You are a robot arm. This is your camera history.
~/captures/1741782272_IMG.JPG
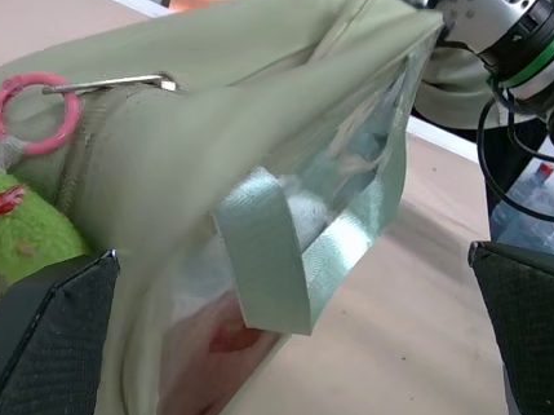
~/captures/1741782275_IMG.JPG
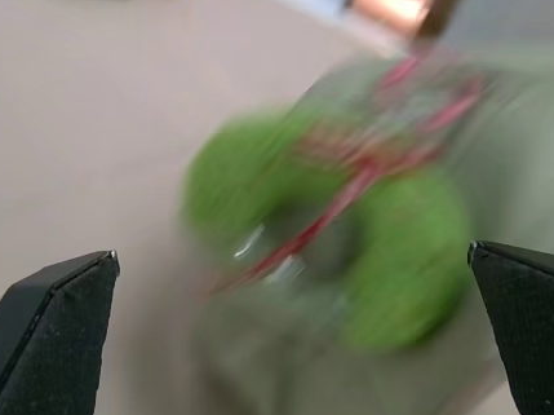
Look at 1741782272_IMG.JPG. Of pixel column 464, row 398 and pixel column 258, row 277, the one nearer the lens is pixel column 258, row 277.
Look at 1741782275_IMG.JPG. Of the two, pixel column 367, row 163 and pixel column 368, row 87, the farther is pixel column 368, row 87.
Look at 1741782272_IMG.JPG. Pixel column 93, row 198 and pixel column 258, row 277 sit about 5 cm from each other.
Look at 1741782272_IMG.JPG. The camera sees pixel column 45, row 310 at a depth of 7 cm.
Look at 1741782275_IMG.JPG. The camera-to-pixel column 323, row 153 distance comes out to 15 cm.
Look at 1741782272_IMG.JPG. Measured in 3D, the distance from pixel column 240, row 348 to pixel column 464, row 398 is 17 cm.
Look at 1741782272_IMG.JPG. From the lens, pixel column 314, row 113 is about 17 cm away.
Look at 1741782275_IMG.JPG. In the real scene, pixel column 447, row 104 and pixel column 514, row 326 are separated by 9 cm, point to point.
